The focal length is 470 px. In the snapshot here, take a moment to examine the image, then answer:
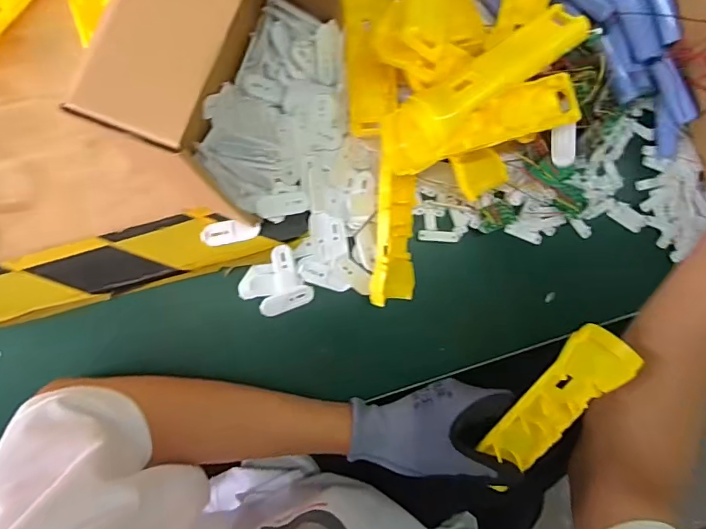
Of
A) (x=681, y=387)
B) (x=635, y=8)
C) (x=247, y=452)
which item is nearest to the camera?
(x=681, y=387)

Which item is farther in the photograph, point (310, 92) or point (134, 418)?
point (310, 92)

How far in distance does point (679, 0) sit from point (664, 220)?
0.208 meters

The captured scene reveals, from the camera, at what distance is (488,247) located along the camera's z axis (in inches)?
24.32

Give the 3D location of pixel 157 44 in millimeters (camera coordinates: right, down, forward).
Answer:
(-101, -113, 243)

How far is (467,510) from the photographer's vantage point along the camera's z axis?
0.527m

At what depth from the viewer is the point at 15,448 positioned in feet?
0.969

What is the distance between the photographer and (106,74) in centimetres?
24.2

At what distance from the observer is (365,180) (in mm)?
442

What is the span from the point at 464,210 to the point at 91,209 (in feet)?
1.128

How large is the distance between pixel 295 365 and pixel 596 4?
1.735 ft

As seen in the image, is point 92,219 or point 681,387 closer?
point 681,387

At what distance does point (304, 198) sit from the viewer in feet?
1.407

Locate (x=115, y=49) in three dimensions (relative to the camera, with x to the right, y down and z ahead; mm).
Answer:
(-122, -111, 243)

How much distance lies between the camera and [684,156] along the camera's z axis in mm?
487

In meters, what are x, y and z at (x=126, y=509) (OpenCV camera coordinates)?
(-0.124, 0.134, 0.257)

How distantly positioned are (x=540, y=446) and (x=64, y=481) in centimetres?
33.3

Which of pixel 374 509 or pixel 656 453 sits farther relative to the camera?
pixel 374 509

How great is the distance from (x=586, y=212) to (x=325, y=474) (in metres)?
0.370

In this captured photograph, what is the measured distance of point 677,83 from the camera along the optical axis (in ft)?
1.517

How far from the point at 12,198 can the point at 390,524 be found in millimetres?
434

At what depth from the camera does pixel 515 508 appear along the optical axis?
0.529 m

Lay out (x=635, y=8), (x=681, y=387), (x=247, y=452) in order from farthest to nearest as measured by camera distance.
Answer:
(x=635, y=8), (x=247, y=452), (x=681, y=387)
